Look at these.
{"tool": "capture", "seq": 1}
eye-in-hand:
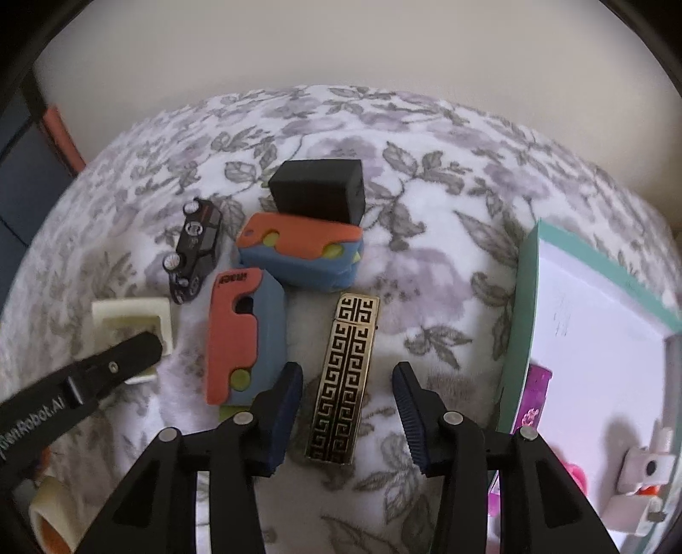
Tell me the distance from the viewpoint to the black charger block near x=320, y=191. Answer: 0.134m.
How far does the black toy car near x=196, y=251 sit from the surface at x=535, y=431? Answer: 0.180m.
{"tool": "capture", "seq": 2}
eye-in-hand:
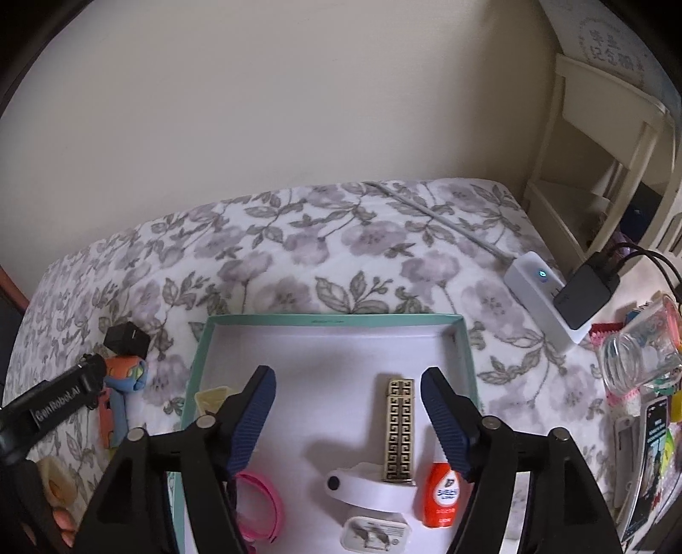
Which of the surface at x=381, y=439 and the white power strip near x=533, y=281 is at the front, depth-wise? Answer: The surface at x=381, y=439.
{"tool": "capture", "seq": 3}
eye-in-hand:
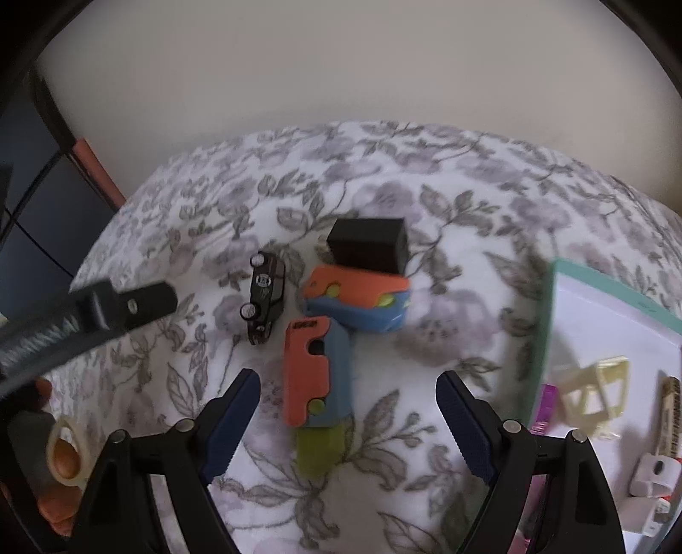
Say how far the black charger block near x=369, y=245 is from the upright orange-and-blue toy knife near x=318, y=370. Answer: 0.085m.
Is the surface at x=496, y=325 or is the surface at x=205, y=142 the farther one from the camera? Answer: The surface at x=205, y=142.
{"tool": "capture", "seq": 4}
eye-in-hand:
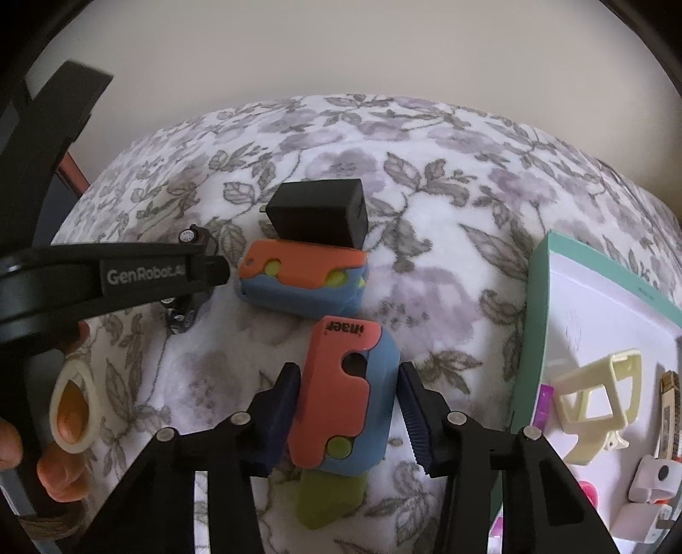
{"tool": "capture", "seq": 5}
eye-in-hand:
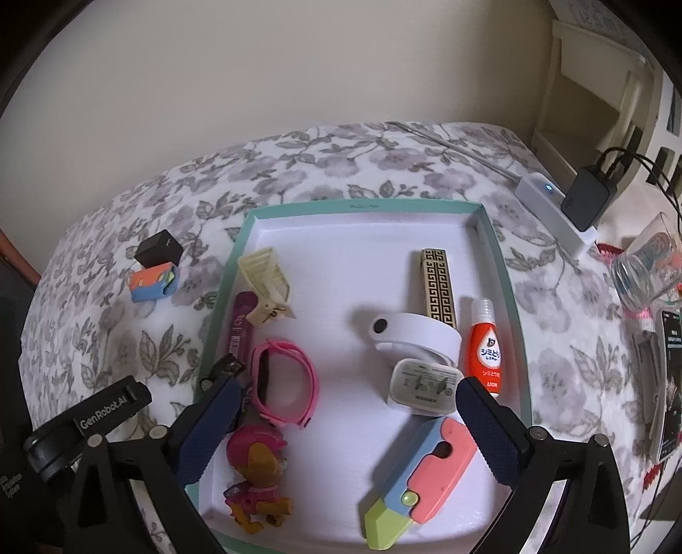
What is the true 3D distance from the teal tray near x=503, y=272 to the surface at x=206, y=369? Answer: 0.243m.
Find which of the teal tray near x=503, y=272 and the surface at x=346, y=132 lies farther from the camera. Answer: The surface at x=346, y=132.
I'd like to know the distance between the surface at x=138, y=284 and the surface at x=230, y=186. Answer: 0.185m.
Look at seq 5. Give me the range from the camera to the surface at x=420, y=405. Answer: 0.130m.
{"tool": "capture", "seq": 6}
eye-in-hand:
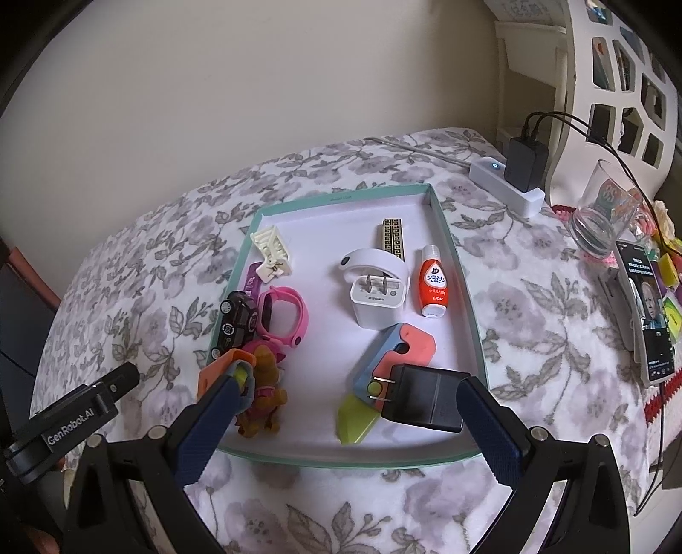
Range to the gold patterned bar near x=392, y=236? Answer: 0.259m.
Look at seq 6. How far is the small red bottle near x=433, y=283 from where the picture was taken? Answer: 0.220m.
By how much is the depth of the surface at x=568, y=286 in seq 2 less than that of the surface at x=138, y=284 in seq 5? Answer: 0.059m.
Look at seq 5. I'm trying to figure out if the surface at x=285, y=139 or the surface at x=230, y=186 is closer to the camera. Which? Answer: The surface at x=230, y=186.
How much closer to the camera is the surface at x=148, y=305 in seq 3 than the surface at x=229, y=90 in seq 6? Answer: 0.277m.
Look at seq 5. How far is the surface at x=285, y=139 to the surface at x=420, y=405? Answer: 0.431m.
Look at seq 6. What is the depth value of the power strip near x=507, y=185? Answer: 0.273m.
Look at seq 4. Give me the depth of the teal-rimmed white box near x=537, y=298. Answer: 0.112m.
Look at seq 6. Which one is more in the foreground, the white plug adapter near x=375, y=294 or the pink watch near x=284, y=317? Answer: The white plug adapter.
